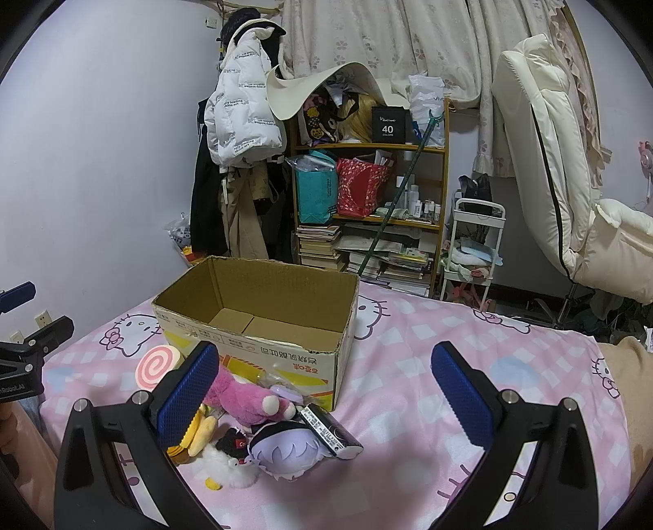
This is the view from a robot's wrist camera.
> Does the label at pixel (330, 427) lie farther from the camera than the spot at pixel (478, 383)?
[a] Yes
[b] No
[a]
> If I'm looking through this camera, how far away is the spot at pixel (232, 192)?
[a] 72 inches
[b] 43 inches
[b]
> From the camera, how far is the pink-and-white checked cat-print sheet at pixel (408, 359)?
[a] 19 inches
[b] 42 inches
[c] 29 inches
[d] 13 inches
[d]
> Which is at a greater distance from the camera, the spot at pixel (333, 338) or the spot at pixel (295, 418)?
[a] the spot at pixel (333, 338)
[b] the spot at pixel (295, 418)
[a]
> From the camera's point of view, which is nearer: the spot at pixel (237, 429) or the spot at pixel (147, 114)?
[a] the spot at pixel (237, 429)
[b] the spot at pixel (147, 114)
[a]
> Camera distance of the spot at pixel (294, 237)?
[a] 49 inches
[b] 13 inches
[c] 26 inches
[d] 7 inches
[a]
